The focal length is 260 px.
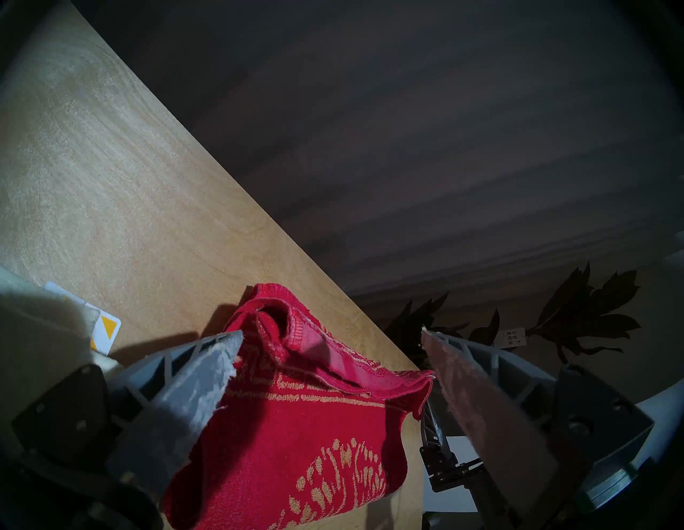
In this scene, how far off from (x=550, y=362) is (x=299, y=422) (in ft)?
3.92

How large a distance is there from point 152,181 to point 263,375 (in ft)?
0.46

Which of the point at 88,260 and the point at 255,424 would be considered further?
the point at 255,424

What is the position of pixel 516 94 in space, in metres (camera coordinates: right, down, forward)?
(0.440, -0.416, 0.545)

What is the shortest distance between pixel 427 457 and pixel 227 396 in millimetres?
252

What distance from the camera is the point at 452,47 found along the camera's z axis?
496 mm

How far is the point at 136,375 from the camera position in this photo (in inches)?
2.54

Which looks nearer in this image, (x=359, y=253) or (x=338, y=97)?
(x=338, y=97)

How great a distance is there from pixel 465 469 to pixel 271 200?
0.89 meters

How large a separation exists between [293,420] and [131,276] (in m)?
0.14

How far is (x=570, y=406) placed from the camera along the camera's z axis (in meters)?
0.05

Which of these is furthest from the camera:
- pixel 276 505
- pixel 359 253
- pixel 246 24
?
pixel 359 253

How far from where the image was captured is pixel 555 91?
1.684 feet

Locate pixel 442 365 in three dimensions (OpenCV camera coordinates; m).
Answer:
(0.040, 0.039, 0.096)

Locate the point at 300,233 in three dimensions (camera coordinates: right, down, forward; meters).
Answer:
(-0.146, -0.121, 1.027)

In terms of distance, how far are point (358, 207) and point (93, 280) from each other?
2.735 ft

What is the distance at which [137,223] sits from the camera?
13.5 centimetres

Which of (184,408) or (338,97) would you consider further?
(338,97)

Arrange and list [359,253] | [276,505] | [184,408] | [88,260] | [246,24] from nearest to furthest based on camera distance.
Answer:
1. [184,408]
2. [88,260]
3. [276,505]
4. [246,24]
5. [359,253]

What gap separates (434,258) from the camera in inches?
41.14

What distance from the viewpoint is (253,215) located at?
0.732ft

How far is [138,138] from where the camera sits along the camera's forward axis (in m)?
0.14

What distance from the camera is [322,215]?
37.09 inches
